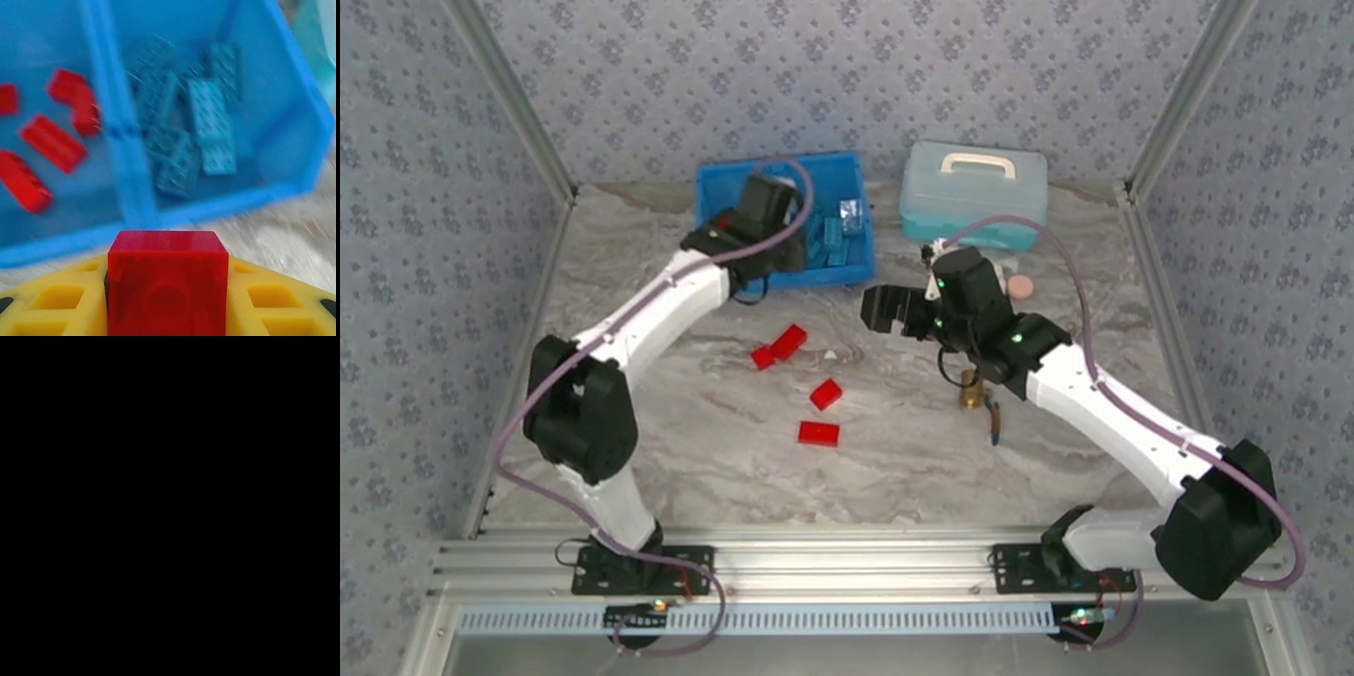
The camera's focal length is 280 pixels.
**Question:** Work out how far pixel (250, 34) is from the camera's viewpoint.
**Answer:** About 0.267 m.

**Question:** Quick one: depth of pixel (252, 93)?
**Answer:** About 0.285 m.

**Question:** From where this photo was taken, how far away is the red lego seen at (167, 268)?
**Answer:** About 0.073 m.

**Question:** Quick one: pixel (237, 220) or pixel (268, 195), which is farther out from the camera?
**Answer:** Pixel (237, 220).

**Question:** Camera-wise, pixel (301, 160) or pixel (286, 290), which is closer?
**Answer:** Pixel (286, 290).

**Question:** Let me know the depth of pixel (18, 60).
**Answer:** About 0.303 m.

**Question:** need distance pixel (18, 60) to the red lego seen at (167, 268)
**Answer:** About 0.321 m.

